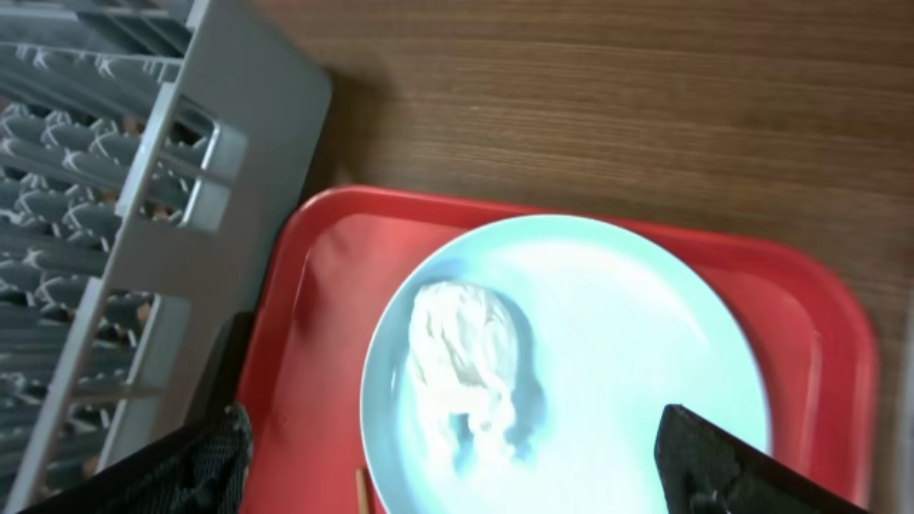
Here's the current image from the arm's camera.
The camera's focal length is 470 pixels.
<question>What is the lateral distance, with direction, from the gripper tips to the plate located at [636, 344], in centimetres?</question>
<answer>The lateral move that lines the hand up with the plate located at [636, 344] is 8.7 cm right.</answer>
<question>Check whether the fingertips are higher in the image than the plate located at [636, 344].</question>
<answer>No.</answer>
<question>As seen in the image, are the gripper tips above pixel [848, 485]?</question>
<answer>Yes.</answer>
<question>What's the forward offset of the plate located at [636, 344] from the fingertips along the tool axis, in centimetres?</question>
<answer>The approach-axis offset between the TCP and the plate located at [636, 344] is 11.3 cm.</answer>
